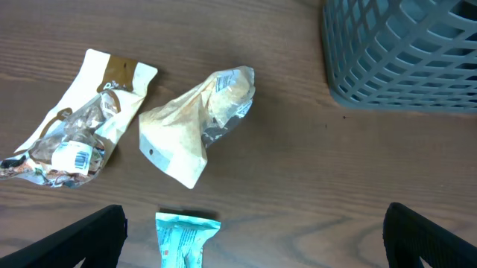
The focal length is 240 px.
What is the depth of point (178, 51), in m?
0.42
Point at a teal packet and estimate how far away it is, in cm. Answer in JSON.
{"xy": [184, 231], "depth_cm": 29.2}
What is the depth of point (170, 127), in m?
0.32
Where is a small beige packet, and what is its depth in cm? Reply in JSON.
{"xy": [181, 126], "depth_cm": 31.5}
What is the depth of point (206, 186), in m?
0.35
